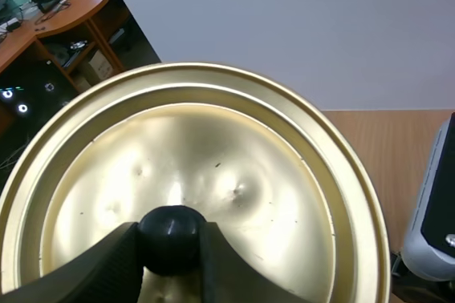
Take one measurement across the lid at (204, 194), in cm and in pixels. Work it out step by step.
Physical size ≈ 16.1 cm
Edges: (14, 168), (382, 219)
Size in pixels = sqrt((382 - 14)^2 + (219 - 168)^2) = 372 px
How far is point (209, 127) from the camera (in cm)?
15.4
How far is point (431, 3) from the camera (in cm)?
38.4
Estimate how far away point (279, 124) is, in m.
0.146
